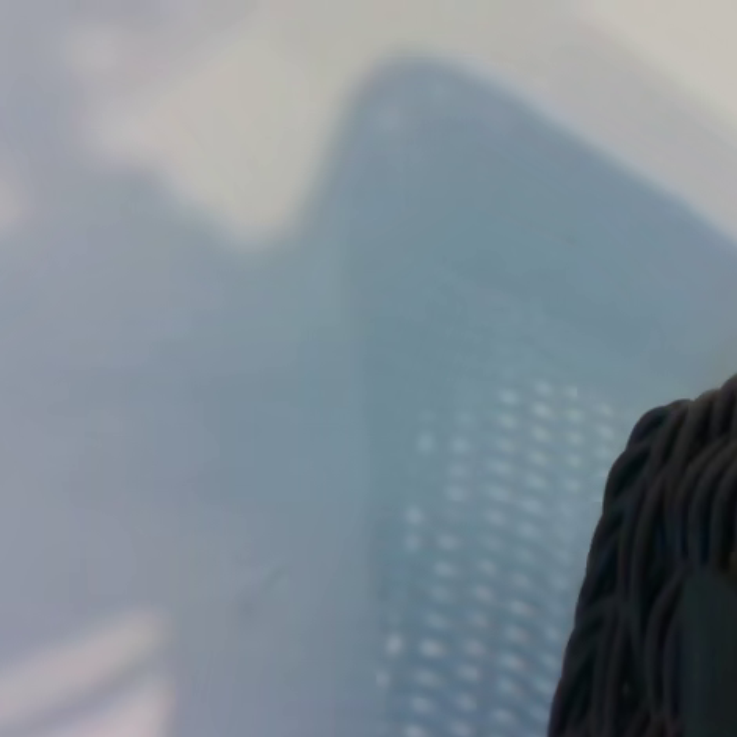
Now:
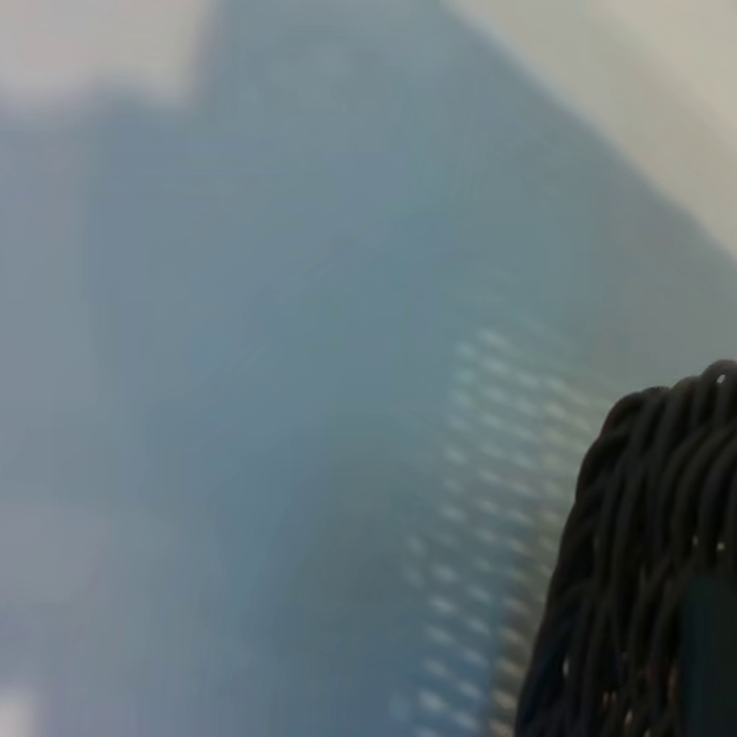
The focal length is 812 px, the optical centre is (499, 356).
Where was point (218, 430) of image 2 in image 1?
[610, 413]
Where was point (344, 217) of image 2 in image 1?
[680, 296]
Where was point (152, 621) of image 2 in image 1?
[578, 512]
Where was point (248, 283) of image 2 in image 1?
[626, 331]
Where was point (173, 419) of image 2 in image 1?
[587, 402]
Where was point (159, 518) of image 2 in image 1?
[581, 456]
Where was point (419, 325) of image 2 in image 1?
[727, 367]
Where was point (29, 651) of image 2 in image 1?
[522, 510]
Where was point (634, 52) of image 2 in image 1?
out of view
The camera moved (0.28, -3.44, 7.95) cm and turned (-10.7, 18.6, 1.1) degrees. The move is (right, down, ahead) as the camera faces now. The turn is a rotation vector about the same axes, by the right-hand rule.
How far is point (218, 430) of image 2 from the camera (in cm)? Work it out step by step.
Same point in image 1: (610, 413)
Lens distortion: small
Without the rotation = (610, 413) rotated by (10.7, -18.6, -1.1) degrees = (343, 260)
Shift in y = 260 - 430 = -170 px
Pixels from centre = 260 - 356 = -96 px
Depth = (focal length × move down - pixels from centre × move ahead) / shift = (812 × (-3.44) - (-96) × 7.95) / (-170) = (-2793.28 - (-763.2)) / (-170) = -2030.08 / (-170) = 11.9 cm
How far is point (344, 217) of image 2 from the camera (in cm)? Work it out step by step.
Same point in image 1: (680, 296)
Lens distortion: small
Without the rotation = (680, 296) rotated by (10.7, -18.6, -1.1) degrees = (411, 140)
Shift in y = 140 - 217 = -77 px
Pixels from centre = 140 - 356 = -216 px
Depth = (focal length × move down - pixels from centre × move ahead) / shift = (812 × (-3.44) - (-216) × 7.95) / (-77) = (-2793.28 - (-1717.2)) / (-77) = -1076.08 / (-77) = 14.0 cm
